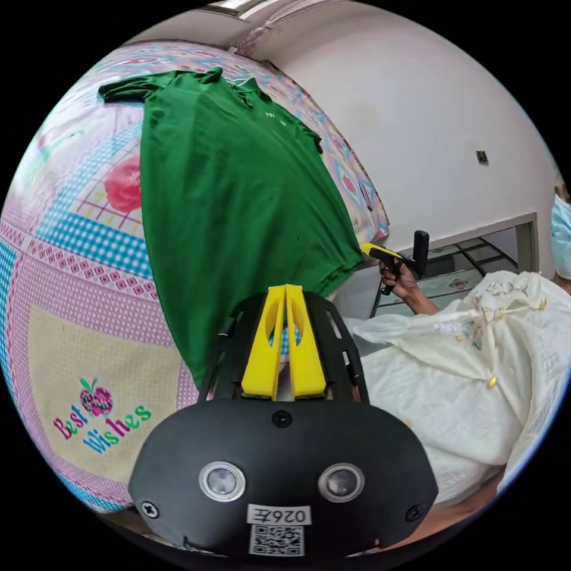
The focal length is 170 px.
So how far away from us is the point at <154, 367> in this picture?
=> 11.9 centimeters or so.
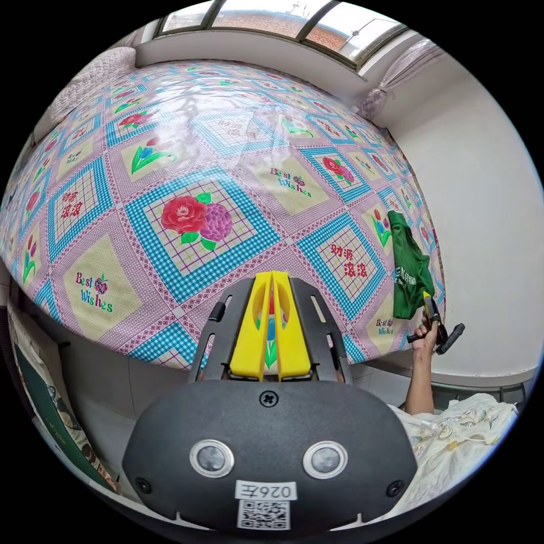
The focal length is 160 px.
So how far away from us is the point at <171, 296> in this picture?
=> 25.9 centimeters or so.
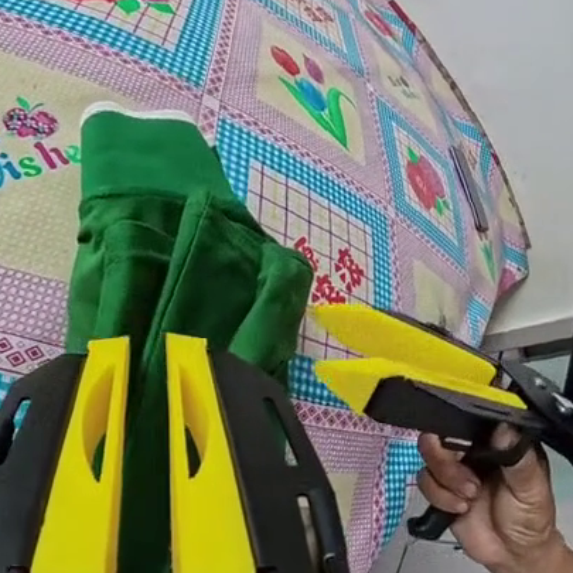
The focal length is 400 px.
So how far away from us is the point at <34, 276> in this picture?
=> 19.7 centimeters or so.
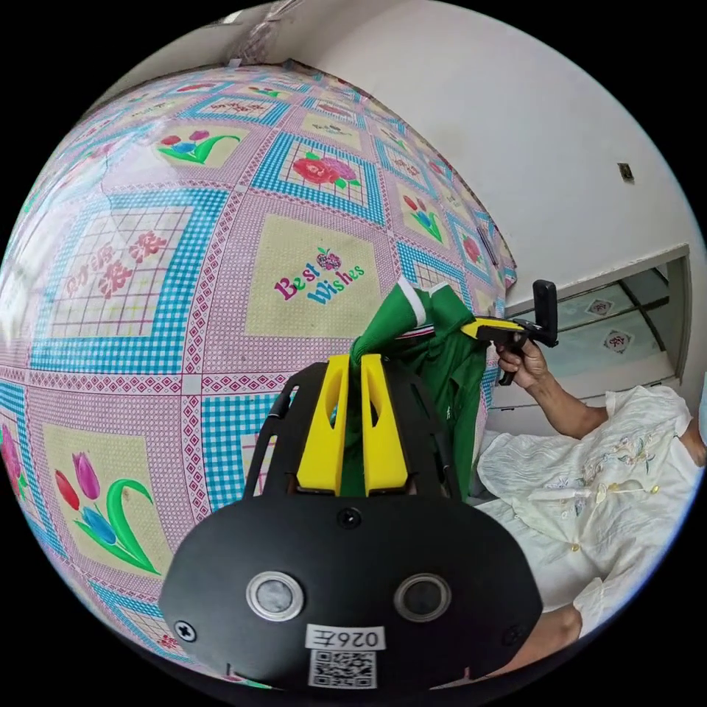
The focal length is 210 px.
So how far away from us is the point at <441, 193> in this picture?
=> 59.6 centimeters or so.
